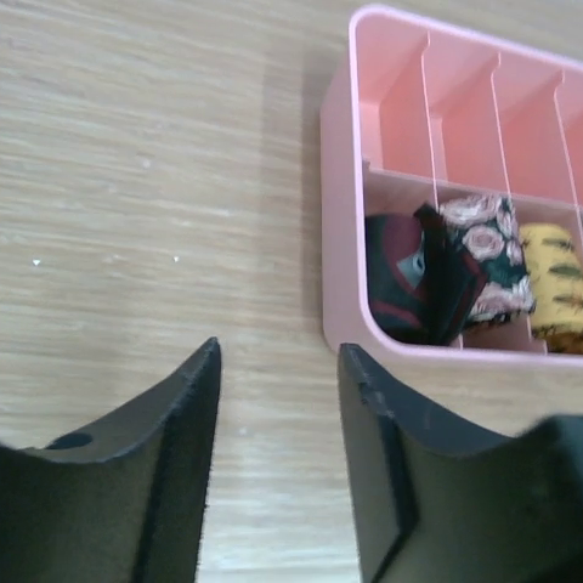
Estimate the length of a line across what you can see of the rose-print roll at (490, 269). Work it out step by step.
True size ≈ 7.9 cm
Edge pixels: (473, 196), (502, 322)
Size in pixels = √((502 − 473)² + (322 − 196)²) = 129 px
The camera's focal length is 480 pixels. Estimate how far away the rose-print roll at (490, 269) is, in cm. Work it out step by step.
Distance = focal length × true size / size in pixels = 480 × 7.9 / 129 = 29.4 cm
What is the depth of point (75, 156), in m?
0.311
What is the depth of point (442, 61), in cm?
35.7
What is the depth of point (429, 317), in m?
0.277
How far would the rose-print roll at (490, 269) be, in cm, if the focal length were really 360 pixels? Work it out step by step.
Distance = focal length × true size / size in pixels = 360 × 7.9 / 129 = 22.0 cm
